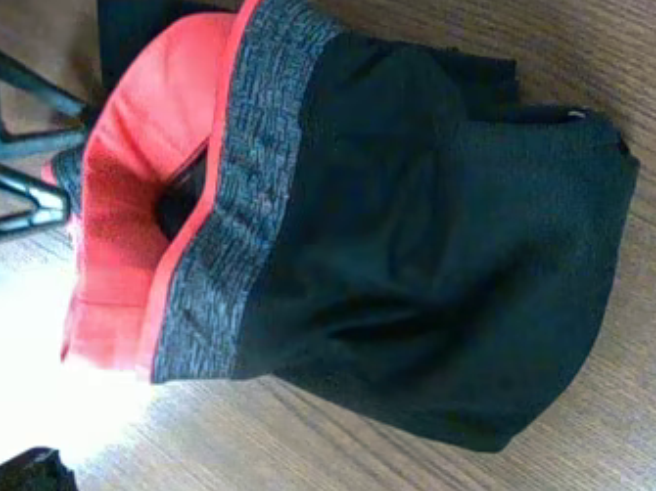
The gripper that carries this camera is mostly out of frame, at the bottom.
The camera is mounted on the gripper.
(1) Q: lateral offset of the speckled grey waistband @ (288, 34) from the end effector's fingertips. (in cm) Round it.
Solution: Something like 3 centimeters left.
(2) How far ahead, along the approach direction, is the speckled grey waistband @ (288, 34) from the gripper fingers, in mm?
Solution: About 187 millimeters.
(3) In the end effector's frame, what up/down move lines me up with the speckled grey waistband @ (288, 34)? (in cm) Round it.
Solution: Go 5 centimeters up.
